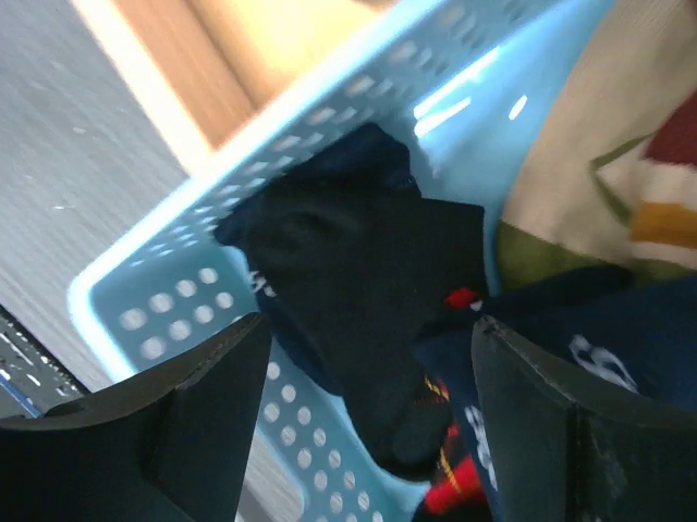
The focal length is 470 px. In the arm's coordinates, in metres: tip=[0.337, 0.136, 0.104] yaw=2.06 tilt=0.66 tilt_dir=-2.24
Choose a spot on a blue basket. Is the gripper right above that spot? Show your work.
Blue basket: pixel (444, 109)
Where the gripper would land: (400, 283)
Offset right in the picture ~ 0.011 m
Offset up in the picture ~ 0.068 m
Picture right, in the arm's axes = (cos(yaw), sin(yaw)) = (cos(2.06), sin(2.06)) = (-0.470, 0.883)
Picture up, in the arm's axes = (-sin(yaw), cos(yaw)) = (-0.883, -0.470)
Move = offset right * picture right + offset up * picture up = 0.011 * (-0.470, 0.883) + 0.068 * (-0.883, -0.470) = (-0.065, -0.022) m
Goal = tip + move = (0.337, 0.136) + (-0.065, -0.022) = (0.272, 0.114) m
Length of the move = sqrt((-0.065)**2 + (-0.022)**2) = 0.069 m
Lined up (within 0.02 m)? 0.069 >= 0.02, so no
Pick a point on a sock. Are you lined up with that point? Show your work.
Sock: pixel (364, 163)
Where the gripper would land: (400, 283)
Offset right in the picture ~ -0.017 m
Offset up in the picture ~ 0.047 m
Picture right, in the arm's axes = (cos(yaw), sin(yaw)) = (cos(2.06), sin(2.06)) = (-0.470, 0.883)
Picture up, in the arm's axes = (-sin(yaw), cos(yaw)) = (-0.883, -0.470)
Move = offset right * picture right + offset up * picture up = -0.017 * (-0.470, 0.883) + 0.047 * (-0.883, -0.470) = (-0.034, -0.037) m
Goal = tip + move = (0.337, 0.136) + (-0.034, -0.037) = (0.303, 0.099) m
Length of the move = sqrt((-0.034)**2 + (-0.037)**2) = 0.050 m
Lined up (within 0.02 m)? 0.050 >= 0.02, so no
